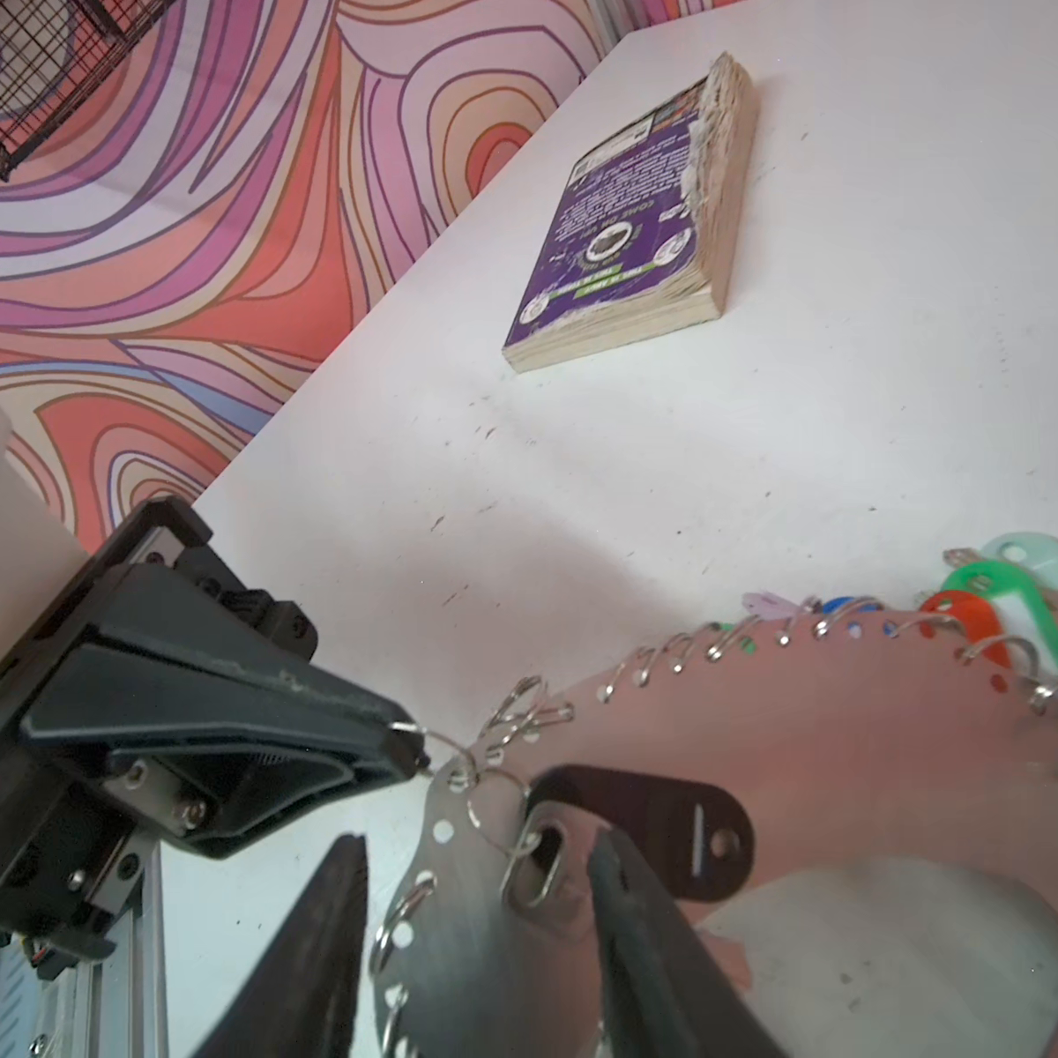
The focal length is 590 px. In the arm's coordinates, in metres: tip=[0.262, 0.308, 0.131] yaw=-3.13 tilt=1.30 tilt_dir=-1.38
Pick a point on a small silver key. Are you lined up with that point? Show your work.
Small silver key: at (540, 865)
Spot straight below the gripper: (552, 910)
Error right in the picture: about -0.001 m
Error up in the picture: about 0.007 m
Picture right, in the arm's axes = (cos(yaw), sin(yaw)) = (cos(-3.13), sin(-3.13)) = (-1.000, -0.012)
Picture up, in the arm's axes = (-sin(yaw), cos(yaw)) = (0.012, -1.000)
Move = error right * picture right + error up * picture up = -0.001 * (-1.000, -0.012) + 0.007 * (0.012, -1.000) = (0.001, -0.007) m
Goal = tip + move = (0.262, 0.308) + (0.001, -0.007) = (0.263, 0.301) m
Distance to move = sqrt(0.001^2 + (-0.007)^2) = 0.007 m
Lined up (within 0.02 m)? 0.007 < 0.02, so yes
